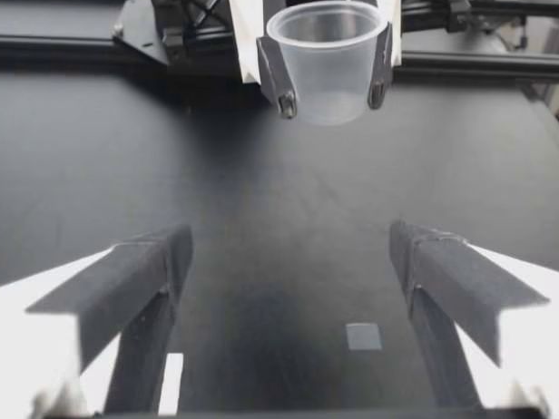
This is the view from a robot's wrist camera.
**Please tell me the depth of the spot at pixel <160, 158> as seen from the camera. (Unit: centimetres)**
Roughly 45 cm.

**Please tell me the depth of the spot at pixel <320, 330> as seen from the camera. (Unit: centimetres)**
Roughly 33 cm.

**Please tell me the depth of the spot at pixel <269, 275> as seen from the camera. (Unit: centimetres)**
Roughly 36 cm.

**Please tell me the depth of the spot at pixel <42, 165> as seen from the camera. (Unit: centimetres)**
Roughly 44 cm.

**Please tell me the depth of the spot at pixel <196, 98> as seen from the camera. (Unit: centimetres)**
Roughly 52 cm.

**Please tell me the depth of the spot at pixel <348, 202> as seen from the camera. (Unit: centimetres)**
Roughly 42 cm.

